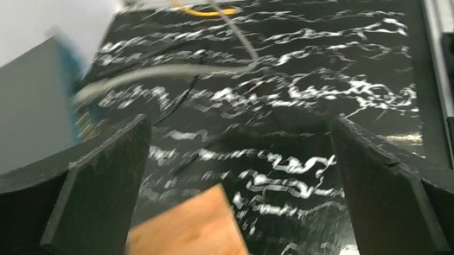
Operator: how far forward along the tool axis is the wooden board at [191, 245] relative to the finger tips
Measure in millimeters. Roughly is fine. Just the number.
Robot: 62
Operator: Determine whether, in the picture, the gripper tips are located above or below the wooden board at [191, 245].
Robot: above
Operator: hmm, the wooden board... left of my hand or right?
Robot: left
